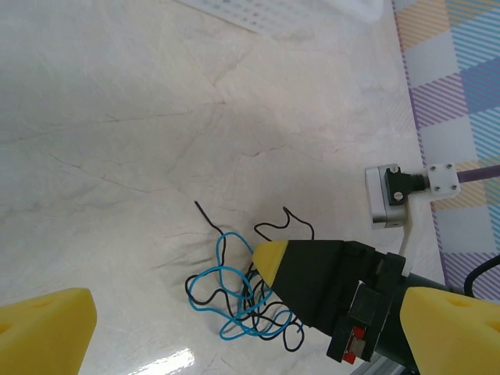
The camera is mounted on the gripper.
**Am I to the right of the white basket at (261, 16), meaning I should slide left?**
no

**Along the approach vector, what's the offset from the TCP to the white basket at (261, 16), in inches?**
8.8

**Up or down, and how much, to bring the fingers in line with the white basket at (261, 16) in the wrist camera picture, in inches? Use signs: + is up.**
3.6

